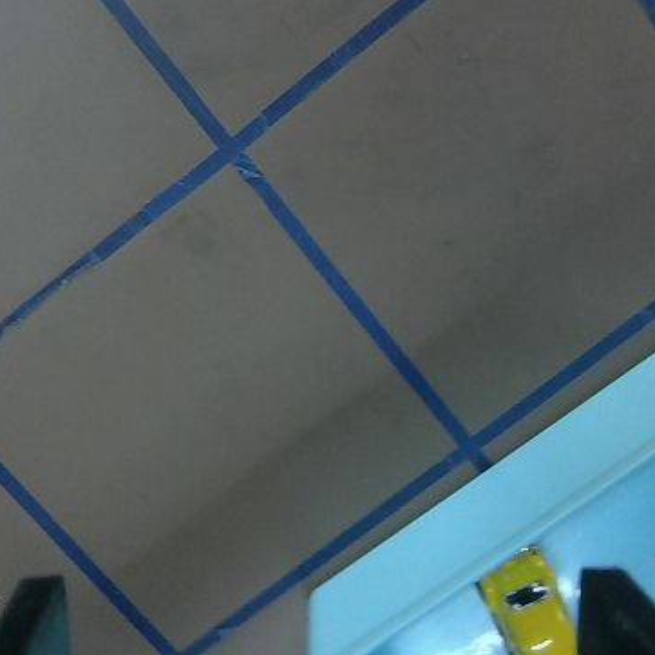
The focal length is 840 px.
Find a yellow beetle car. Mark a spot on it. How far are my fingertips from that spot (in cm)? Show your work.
Where the fingertips would meet: pixel (317, 590), depth ≈ 16.0 cm
Yellow beetle car: pixel (523, 599), depth ≈ 51.1 cm
Forward = object depth − fingertip depth = 51.1 − 16.0 = 35.1 cm
Right of the fingertips ≈ 15.1 cm
Down from the fingertips ≈ 13.2 cm
Distance = √(forward² + right² + down²) = √(35.1² + 15.1² + 13.2²) = 40.4 cm
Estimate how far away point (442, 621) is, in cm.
54.9
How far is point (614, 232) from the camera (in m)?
0.503
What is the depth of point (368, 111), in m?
0.488
